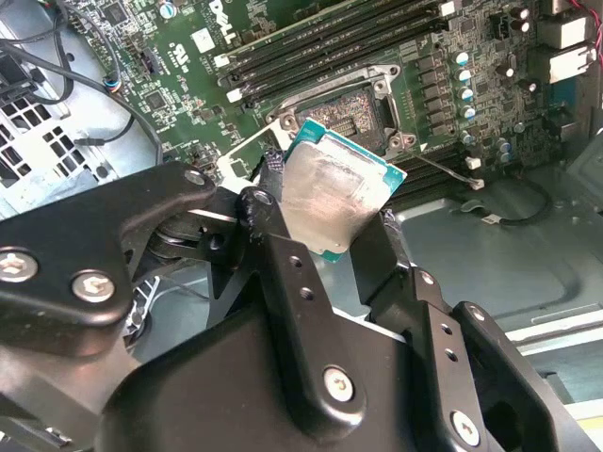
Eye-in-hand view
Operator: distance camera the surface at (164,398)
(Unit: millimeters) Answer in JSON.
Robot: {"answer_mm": 53}
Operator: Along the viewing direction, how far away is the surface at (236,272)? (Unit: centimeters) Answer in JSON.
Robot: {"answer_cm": 10.1}
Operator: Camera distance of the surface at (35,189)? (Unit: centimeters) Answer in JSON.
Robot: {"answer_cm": 25.1}
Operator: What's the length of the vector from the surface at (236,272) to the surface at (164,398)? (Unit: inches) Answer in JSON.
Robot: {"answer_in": 1.9}
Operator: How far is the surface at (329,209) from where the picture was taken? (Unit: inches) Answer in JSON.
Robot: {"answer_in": 5.8}
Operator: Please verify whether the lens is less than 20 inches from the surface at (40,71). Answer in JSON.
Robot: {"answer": true}
